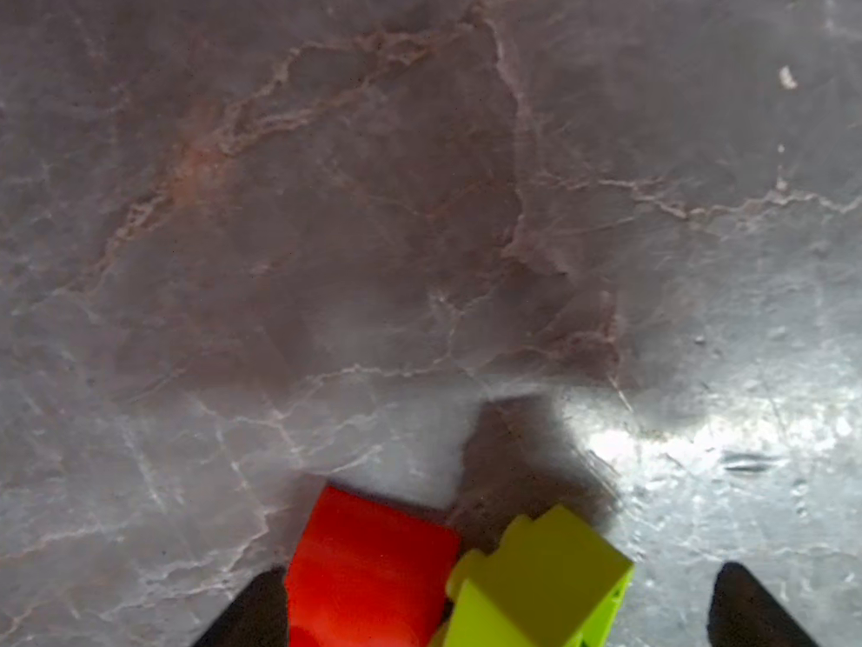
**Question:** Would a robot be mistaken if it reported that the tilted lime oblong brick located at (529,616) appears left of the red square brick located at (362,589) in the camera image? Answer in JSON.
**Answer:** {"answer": "yes"}

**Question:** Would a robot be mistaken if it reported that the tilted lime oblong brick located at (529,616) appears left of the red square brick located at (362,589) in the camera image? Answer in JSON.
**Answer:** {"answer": "yes"}

